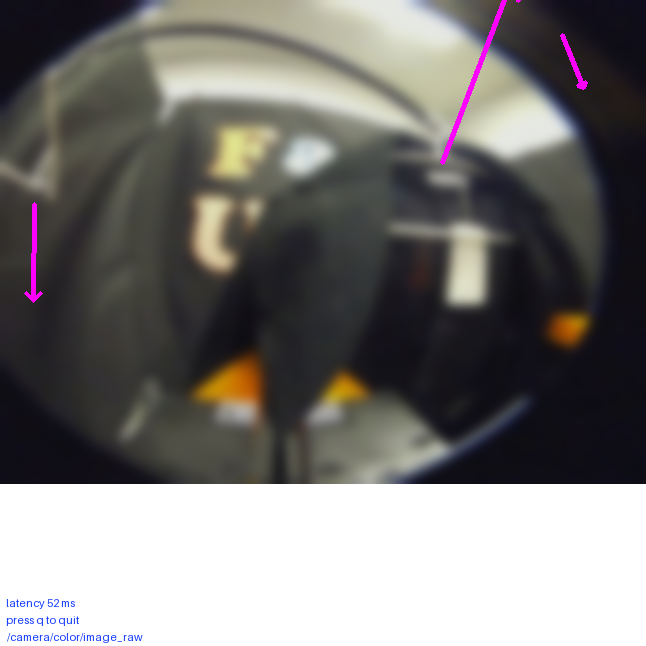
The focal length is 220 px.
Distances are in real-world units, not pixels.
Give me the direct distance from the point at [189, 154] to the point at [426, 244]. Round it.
96 cm
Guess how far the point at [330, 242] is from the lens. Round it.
10 cm
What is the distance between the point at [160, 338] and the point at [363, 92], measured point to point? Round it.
214 cm
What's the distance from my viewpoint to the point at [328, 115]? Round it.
96 cm
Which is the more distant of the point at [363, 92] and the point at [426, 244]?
The point at [363, 92]
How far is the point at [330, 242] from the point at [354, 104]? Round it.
150 cm
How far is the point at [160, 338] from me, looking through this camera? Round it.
62 cm
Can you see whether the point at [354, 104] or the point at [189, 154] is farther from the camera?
The point at [354, 104]
